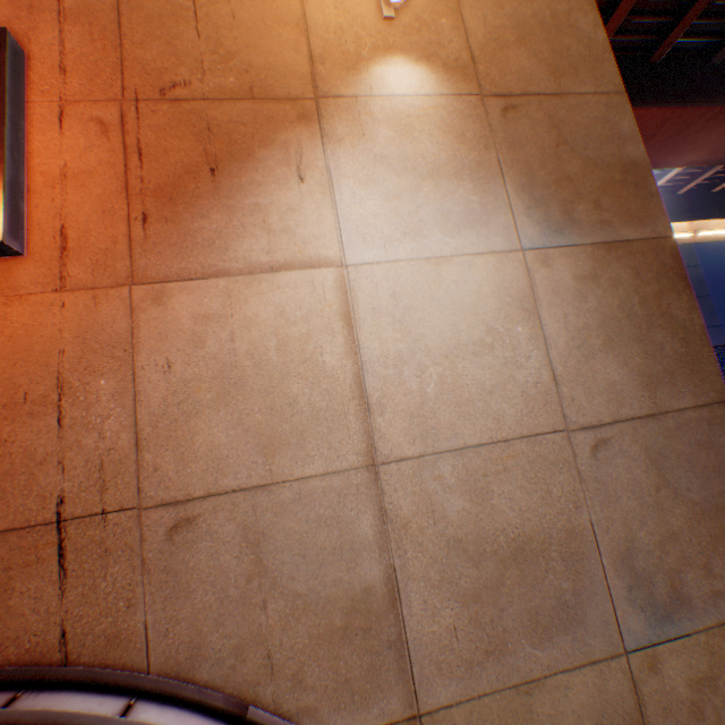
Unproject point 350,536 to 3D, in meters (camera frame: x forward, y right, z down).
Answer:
(2.40, -0.08, 1.15)

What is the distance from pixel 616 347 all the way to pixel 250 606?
3.29 meters

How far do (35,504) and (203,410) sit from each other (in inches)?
42.7

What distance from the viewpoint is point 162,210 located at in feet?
8.75

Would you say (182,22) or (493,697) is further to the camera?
(182,22)

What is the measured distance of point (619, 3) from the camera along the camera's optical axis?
286 inches

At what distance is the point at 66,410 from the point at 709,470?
15.4 ft

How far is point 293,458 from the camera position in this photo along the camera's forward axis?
8.03 ft

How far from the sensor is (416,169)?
3.03m

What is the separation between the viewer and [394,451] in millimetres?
2547

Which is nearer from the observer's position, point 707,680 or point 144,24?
point 707,680

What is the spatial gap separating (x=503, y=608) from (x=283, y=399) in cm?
205

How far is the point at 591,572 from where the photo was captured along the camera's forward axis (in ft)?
8.41

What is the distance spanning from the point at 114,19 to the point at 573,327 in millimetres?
4466

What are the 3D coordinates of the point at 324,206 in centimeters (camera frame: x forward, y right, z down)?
(285, -30, -122)

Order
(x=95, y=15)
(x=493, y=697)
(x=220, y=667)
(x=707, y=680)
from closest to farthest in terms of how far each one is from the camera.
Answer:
(x=220, y=667) → (x=493, y=697) → (x=707, y=680) → (x=95, y=15)

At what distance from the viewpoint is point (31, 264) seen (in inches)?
97.2

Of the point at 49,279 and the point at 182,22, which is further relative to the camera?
the point at 182,22

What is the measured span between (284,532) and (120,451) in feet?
3.85

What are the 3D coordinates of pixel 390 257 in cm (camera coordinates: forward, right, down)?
(284, 22, -82)

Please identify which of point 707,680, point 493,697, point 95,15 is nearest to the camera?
point 493,697

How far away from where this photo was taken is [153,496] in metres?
2.29

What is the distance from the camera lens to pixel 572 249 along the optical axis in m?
3.08
